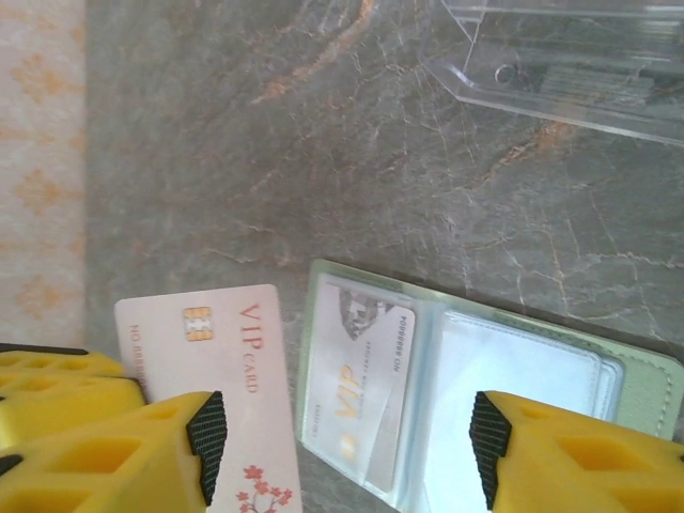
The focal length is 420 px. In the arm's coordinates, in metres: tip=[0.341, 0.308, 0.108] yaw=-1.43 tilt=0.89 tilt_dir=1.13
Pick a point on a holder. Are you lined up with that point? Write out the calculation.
Holder: pixel (481, 374)
Where the gripper would land if it went straight down: (506, 349)
Error right in the image ≈ -0.010 m
Error up in the image ≈ -0.012 m
Image right, in the arm's axes = (cos(yaw), sin(yaw)) = (cos(-1.43), sin(-1.43)) = (0.140, -0.990)
Image up, in the arm's axes = (-sin(yaw), cos(yaw)) = (0.990, 0.140)
Move = error right · image right + error up · image up = -0.010 · (0.140, -0.990) + (-0.012) · (0.990, 0.140) = (-0.013, 0.008) m
Goal = tip + move = (0.341, 0.308) + (-0.013, 0.008) = (0.328, 0.316) m
Length of the move = √((-0.013)² + 0.008²) = 0.015 m
Lined up (within 0.02 m)? 0.015 < 0.02, so yes
